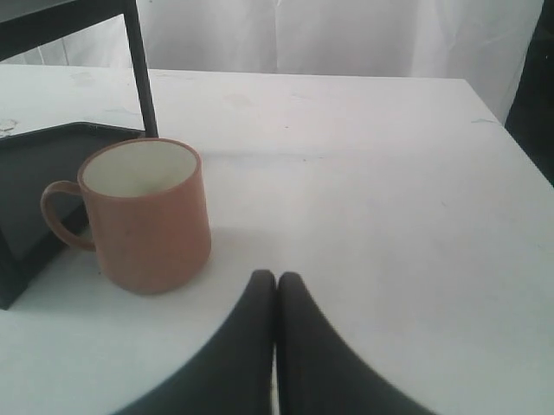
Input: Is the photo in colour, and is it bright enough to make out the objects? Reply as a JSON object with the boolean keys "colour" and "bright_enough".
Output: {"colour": true, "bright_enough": true}
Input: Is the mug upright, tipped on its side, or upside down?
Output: Upright
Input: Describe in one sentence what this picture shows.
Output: A reddish-pink mug with a pale interior sits on a white tabletop beside a black rack, with dark gripper fingers at the bottom edge.
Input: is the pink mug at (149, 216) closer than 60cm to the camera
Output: Yes
